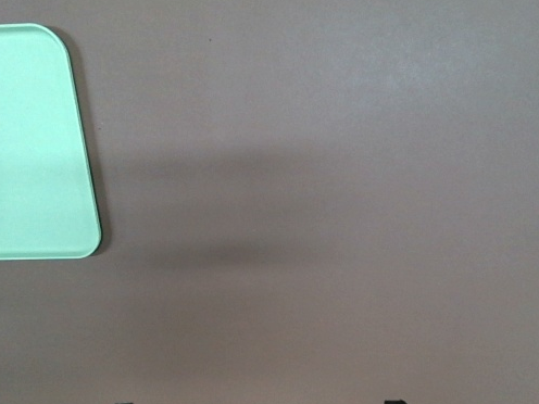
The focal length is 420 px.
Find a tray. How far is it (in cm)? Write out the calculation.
Pixel: (16, 196)
Edge pixels: (14, 25), (19, 259)
Apparent span = √((19 − 14)² + (259 − 25)²) = 234 px
Actual span ≈ 27.4 cm
Distance from the camera = focal length × actual span / apparent span = 420 × 27.4 / 234 = 49.2 cm
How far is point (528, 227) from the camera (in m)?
0.495
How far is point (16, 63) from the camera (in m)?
0.463
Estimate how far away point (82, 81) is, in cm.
46.9
